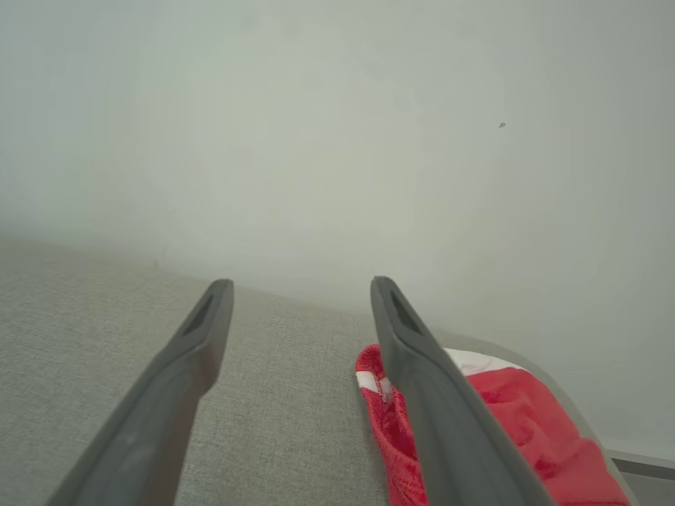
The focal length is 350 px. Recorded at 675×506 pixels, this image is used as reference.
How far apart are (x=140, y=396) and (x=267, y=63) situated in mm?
402

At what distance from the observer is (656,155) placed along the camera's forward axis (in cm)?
40.1

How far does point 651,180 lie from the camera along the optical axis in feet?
1.348

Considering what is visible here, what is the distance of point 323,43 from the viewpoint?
378 millimetres

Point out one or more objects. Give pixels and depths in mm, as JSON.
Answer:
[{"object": "garment", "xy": [531, 429], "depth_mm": 249}, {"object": "pale wall", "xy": [314, 140], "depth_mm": 415}]

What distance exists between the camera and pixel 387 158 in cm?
41.9

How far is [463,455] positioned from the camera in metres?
0.059

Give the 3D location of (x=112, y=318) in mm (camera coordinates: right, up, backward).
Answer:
(-189, -55, -271)

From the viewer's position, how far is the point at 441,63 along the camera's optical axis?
0.380m

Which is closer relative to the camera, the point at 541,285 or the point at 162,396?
the point at 162,396

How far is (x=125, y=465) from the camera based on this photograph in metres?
0.052

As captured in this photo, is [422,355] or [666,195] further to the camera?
[666,195]

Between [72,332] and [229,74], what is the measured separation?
313 millimetres

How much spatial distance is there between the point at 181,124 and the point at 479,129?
349 millimetres

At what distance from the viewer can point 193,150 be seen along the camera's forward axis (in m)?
0.427

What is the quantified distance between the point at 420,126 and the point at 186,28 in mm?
280

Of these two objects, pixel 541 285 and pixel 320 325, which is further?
pixel 541 285

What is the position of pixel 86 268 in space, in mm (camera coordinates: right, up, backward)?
(-252, -14, -324)
